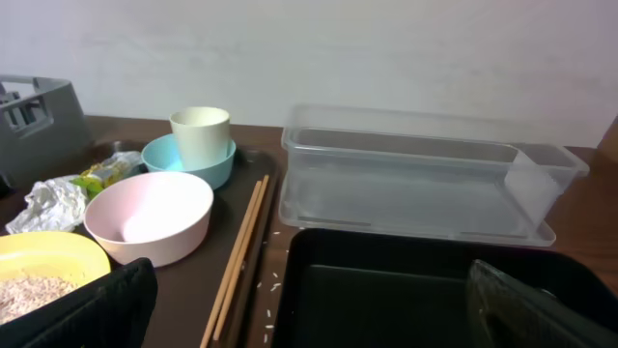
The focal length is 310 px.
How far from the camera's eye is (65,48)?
1.826 ft

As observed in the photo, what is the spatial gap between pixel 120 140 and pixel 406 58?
1.654 ft

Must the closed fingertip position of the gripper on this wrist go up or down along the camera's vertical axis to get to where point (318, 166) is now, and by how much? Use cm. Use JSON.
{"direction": "up", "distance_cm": 4.1}

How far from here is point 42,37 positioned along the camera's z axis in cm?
54.9

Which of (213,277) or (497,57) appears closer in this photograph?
(213,277)

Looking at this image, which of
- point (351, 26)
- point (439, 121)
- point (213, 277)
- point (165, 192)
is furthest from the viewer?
point (439, 121)

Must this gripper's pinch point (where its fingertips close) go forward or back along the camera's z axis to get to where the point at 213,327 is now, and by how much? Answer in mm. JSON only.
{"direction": "forward", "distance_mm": 158}

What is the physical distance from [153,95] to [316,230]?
0.47 metres

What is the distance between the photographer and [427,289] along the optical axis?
0.30 meters

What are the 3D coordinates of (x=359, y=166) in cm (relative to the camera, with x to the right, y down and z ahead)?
(5.5, -0.6, 32.4)

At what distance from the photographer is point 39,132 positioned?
426 millimetres

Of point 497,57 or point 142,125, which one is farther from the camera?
point 142,125

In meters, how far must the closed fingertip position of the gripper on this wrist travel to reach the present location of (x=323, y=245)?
0.21

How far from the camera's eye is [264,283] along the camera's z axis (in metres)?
0.29

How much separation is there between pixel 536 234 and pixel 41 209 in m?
0.56

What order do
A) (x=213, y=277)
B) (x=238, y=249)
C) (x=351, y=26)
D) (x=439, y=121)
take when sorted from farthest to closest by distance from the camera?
(x=439, y=121)
(x=351, y=26)
(x=238, y=249)
(x=213, y=277)

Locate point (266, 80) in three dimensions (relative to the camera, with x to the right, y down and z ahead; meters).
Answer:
(-0.071, -0.167, 0.570)

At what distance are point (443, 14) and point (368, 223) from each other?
14.62 inches

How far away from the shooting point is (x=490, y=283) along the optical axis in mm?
83

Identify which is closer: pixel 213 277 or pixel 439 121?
pixel 213 277

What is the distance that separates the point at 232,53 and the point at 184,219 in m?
0.33

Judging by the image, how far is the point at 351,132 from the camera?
43.6 centimetres

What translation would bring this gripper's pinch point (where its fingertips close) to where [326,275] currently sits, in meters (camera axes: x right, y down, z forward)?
(0.020, 0.066, 0.211)

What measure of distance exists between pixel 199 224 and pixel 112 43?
0.44 metres

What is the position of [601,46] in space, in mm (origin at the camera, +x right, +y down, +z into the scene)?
(482, -206, 509)

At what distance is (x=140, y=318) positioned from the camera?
0.09 metres

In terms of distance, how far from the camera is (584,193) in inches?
18.38
